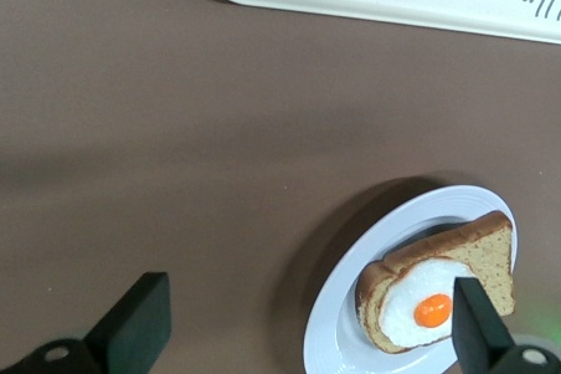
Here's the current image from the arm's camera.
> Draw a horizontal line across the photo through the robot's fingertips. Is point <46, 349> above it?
no
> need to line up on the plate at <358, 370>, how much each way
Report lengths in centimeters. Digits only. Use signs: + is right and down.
(2.3, 17.1)
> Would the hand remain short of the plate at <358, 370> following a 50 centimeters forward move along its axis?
no
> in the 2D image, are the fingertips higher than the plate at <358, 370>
yes
